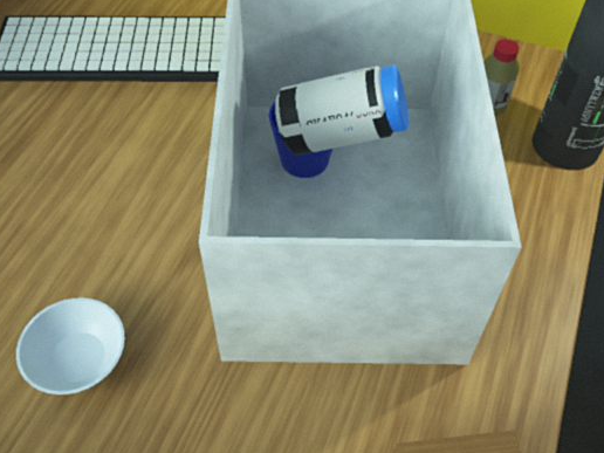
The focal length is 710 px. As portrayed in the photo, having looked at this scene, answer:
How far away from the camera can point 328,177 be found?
0.90 metres

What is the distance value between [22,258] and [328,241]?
426 millimetres

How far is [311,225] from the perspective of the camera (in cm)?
85.5

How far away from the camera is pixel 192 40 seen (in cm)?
102.8

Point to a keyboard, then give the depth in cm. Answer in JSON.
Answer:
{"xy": [107, 49], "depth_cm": 101.4}

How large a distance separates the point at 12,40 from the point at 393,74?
599 millimetres

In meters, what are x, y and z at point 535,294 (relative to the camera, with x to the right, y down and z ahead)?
(0.263, 0.076, 0.805)

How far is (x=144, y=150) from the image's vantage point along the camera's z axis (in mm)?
926

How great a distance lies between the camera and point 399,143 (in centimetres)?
93.3

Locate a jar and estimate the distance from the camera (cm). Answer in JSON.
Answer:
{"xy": [342, 110], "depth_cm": 73.8}

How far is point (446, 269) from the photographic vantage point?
60.4cm

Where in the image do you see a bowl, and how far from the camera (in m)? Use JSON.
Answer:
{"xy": [70, 345], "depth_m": 0.759}

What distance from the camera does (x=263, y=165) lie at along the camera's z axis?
909 mm

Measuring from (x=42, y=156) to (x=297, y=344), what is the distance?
0.44m

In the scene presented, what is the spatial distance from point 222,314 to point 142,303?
15.9 centimetres

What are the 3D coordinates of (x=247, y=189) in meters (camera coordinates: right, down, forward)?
(-0.068, -0.047, 0.886)

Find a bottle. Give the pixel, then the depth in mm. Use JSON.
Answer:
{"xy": [501, 73], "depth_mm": 909}

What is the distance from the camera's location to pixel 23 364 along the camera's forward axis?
719 mm

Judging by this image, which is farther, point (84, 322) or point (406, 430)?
point (84, 322)

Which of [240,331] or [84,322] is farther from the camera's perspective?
[84,322]
